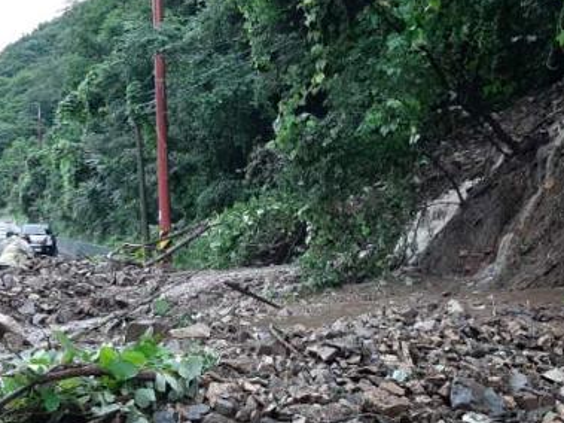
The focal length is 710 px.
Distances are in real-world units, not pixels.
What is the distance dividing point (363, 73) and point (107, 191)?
833 inches

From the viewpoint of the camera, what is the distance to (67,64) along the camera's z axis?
32.4 metres

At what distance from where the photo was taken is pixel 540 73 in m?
11.2

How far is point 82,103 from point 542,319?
1797 centimetres

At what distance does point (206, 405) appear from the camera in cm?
448

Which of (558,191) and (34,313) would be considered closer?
(558,191)

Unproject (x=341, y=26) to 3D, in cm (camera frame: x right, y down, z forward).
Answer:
(80, -248, 960)

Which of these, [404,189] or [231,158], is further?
[231,158]

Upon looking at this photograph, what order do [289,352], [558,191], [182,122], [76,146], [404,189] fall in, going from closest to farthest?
[289,352]
[558,191]
[404,189]
[182,122]
[76,146]

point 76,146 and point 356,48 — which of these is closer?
point 356,48

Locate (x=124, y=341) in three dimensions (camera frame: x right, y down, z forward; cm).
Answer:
(-169, 140, 759)

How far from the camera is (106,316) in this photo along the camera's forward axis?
10.8m

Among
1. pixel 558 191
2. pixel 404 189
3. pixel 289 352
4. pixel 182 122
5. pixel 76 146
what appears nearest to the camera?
pixel 289 352

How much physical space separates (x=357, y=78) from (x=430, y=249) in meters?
2.56

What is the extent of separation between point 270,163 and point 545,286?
863 cm

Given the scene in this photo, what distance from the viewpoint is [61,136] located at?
109 feet

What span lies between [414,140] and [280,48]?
285 centimetres

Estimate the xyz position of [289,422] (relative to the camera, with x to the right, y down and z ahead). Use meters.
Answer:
(0.05, 1.34, 4.43)

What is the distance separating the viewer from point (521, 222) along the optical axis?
8706mm

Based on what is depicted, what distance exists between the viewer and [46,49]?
72.5 metres

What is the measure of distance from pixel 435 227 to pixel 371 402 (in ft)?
19.0

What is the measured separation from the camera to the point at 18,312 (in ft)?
36.4

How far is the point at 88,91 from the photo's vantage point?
2151cm
